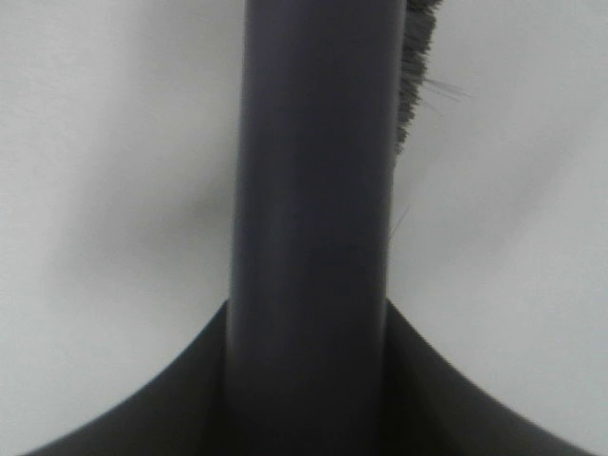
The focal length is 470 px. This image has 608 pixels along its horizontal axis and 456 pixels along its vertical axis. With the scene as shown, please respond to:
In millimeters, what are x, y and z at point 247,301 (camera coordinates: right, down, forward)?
(-10, 16, 85)

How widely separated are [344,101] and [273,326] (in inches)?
1.60

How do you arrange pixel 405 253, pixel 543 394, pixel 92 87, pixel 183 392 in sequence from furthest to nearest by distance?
pixel 543 394 → pixel 405 253 → pixel 92 87 → pixel 183 392

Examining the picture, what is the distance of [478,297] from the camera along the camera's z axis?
0.198 metres

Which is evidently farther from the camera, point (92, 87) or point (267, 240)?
point (92, 87)

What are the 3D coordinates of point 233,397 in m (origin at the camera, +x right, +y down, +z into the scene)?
(-0.013, 0.033, 0.086)

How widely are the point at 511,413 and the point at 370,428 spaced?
2.7cm

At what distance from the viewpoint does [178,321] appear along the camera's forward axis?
0.541 feet

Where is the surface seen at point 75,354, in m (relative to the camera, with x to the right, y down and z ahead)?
(-0.076, 0.047, 0.159)

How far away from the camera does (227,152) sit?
15.1cm

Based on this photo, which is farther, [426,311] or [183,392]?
[426,311]

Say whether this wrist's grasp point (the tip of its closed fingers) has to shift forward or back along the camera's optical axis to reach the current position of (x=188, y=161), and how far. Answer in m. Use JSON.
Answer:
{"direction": "forward", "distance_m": 0.028}

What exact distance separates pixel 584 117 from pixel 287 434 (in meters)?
0.169

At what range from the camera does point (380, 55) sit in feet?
0.285

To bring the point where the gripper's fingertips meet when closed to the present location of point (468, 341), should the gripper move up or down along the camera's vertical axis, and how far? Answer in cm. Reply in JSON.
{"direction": "down", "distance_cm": 2.4}

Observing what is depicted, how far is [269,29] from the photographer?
0.283 feet

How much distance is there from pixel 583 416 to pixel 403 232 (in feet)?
0.506

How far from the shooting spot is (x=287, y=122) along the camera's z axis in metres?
0.082

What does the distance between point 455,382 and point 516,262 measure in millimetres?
133

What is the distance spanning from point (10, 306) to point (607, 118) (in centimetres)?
22.3

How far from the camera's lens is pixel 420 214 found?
0.178 metres

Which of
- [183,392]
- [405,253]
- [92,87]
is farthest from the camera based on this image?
[405,253]

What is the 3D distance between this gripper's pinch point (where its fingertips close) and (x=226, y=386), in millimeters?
36

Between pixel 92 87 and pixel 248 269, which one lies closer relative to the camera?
pixel 248 269

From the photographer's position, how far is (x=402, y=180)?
6.77 inches

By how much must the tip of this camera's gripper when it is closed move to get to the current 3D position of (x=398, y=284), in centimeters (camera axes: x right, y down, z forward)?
(3.7, -0.3, 6.5)

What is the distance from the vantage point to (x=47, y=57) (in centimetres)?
13.0
